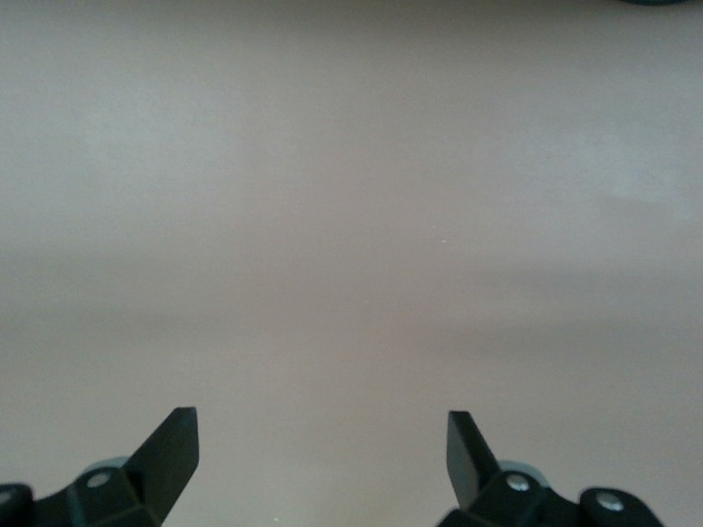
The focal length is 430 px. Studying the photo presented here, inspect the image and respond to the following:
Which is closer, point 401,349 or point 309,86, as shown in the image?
point 309,86

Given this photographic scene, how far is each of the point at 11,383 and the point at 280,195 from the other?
0.47 meters

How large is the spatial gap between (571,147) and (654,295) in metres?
0.23

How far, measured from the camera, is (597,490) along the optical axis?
0.10m

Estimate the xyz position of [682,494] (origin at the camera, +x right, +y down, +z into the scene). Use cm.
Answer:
(46.7, 32.7, 60.1)

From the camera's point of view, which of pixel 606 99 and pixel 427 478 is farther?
pixel 427 478

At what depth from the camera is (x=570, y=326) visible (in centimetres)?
56.5

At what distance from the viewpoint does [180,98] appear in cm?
52.5

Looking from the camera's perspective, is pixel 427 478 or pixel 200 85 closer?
pixel 200 85

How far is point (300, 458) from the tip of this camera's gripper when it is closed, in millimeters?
497

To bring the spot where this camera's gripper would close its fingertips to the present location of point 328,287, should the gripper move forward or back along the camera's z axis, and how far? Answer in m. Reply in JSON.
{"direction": "forward", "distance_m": 0.400}

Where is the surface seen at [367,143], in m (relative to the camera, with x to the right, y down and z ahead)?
(0.016, -0.153, 0.531)

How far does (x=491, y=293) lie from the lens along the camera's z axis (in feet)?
1.84

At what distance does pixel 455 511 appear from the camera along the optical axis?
0.09 meters

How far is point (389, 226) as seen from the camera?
1.800 feet

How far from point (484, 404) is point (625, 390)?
0.19m

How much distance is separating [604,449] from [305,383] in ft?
1.41

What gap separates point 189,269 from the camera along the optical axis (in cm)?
56.3

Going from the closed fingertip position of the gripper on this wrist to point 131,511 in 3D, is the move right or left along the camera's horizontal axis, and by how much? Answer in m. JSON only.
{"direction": "left", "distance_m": 0.039}

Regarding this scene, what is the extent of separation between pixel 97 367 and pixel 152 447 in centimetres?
56.3

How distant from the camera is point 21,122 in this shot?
0.53 m

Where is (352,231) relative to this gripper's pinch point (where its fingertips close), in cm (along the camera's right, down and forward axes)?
(0.8, -10.4, 38.7)

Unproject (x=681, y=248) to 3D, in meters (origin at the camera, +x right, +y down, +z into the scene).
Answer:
(0.424, -0.021, 0.545)

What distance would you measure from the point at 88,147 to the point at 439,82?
45.0cm

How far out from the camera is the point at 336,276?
0.56 meters
